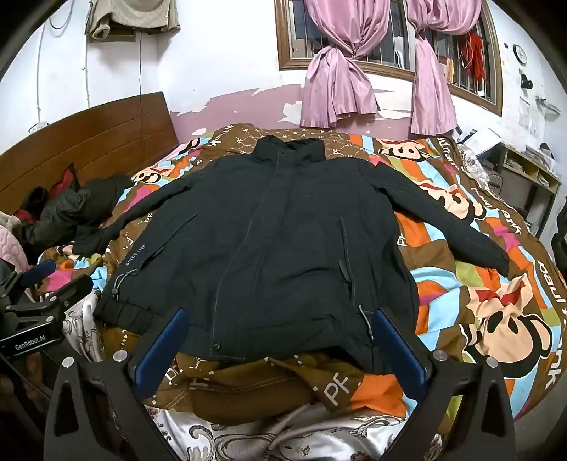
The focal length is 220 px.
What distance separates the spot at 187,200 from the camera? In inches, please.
17.4
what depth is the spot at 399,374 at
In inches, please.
2.8
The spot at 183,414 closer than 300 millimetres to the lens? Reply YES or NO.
YES
